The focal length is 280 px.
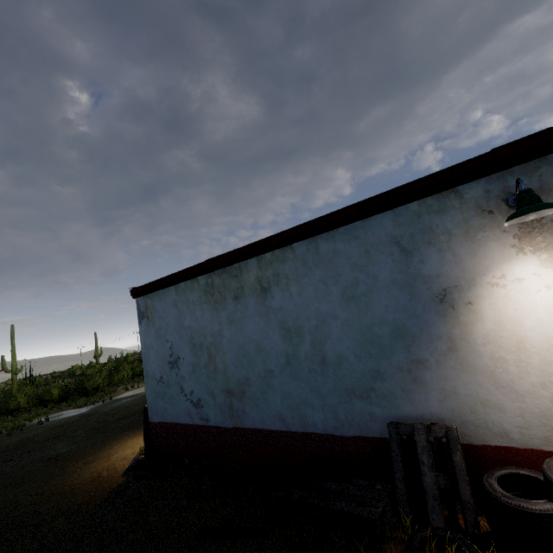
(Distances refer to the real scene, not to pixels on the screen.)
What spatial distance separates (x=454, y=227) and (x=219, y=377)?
4943 millimetres

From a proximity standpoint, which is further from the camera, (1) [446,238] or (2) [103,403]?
(2) [103,403]

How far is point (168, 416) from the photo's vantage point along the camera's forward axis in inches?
260

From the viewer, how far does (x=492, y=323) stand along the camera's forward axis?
3.33 m

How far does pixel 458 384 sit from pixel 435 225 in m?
2.05

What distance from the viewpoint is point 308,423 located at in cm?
462

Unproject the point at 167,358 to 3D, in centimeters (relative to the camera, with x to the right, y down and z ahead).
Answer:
(-265, 198, 670)

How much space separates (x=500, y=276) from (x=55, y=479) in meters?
10.1

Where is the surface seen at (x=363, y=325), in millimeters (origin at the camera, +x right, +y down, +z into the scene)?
(1308, 735, 4164)

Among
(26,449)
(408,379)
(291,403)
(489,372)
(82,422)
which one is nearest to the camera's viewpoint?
(489,372)

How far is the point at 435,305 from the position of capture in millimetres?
3654

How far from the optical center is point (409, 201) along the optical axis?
150 inches

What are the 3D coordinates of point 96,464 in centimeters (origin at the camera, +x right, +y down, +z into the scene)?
(-469, 489, 720)

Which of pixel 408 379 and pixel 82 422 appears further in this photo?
pixel 82 422

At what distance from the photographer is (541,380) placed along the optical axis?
10.1 feet

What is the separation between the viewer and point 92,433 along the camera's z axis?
10.9 m

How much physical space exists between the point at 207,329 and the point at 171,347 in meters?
1.34

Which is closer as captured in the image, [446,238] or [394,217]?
[446,238]

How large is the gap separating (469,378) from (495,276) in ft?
4.24

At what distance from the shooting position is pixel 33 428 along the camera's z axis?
15359 millimetres

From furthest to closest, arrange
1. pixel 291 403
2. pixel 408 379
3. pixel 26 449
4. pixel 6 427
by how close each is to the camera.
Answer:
pixel 6 427
pixel 26 449
pixel 291 403
pixel 408 379

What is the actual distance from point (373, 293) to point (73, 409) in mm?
22925

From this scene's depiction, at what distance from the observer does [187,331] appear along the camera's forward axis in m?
6.32
